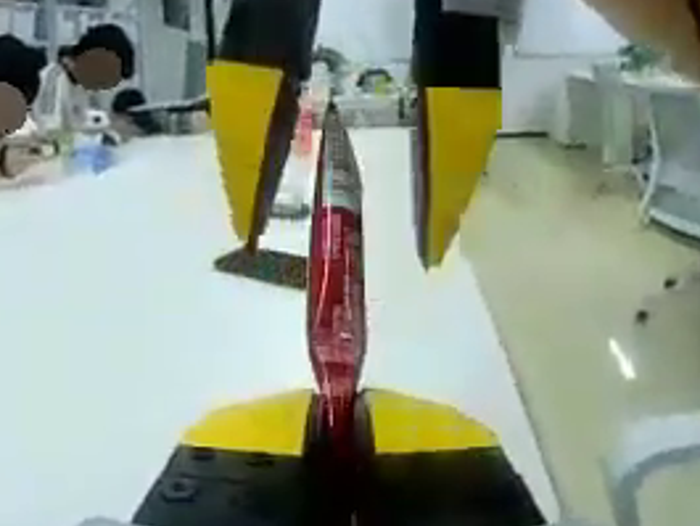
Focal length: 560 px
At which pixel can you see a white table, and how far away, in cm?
x=33, y=395, 43.6 cm
